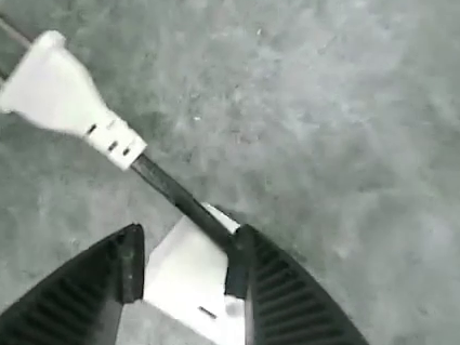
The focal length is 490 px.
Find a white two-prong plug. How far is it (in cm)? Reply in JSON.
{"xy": [49, 90], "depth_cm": 12.6}
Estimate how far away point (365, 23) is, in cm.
13.1
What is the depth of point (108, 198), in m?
0.15
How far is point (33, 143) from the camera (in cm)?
14.2
